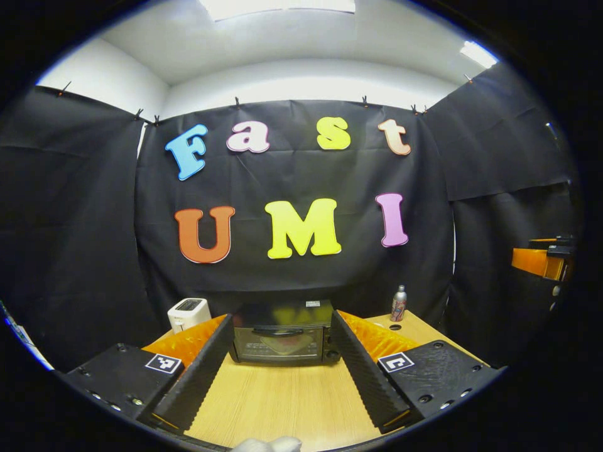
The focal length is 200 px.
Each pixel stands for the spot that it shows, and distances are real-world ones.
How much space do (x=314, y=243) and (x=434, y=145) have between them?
976 mm

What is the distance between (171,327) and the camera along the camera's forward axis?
747 millimetres

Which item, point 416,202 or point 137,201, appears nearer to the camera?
point 137,201

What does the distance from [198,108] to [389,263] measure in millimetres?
1432

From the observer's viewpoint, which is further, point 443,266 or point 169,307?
point 443,266

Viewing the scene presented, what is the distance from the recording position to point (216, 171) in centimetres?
85.0

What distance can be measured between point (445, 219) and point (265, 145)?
1.036 m

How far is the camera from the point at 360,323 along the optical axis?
0.386 ft

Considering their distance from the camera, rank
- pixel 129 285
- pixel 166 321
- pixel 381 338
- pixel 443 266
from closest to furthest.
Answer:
pixel 381 338 → pixel 129 285 → pixel 166 321 → pixel 443 266

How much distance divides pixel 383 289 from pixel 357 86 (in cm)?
139.6

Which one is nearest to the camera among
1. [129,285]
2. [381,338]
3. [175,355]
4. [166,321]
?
[175,355]

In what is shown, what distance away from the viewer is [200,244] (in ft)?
2.661

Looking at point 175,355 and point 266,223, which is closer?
point 175,355

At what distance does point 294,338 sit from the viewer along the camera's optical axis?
0.452m

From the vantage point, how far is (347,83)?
0.987 m

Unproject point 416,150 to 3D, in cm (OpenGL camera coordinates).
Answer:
(64.6, 47.5, -91.1)

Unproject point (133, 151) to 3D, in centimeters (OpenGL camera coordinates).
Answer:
(-85.5, 45.3, -69.4)

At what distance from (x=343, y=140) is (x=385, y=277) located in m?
0.800

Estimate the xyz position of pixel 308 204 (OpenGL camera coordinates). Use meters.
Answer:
(0.030, 0.109, -0.882)

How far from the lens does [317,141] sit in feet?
2.992

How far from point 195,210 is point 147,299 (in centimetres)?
55.9

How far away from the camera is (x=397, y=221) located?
895 mm

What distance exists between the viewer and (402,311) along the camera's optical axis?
662 mm
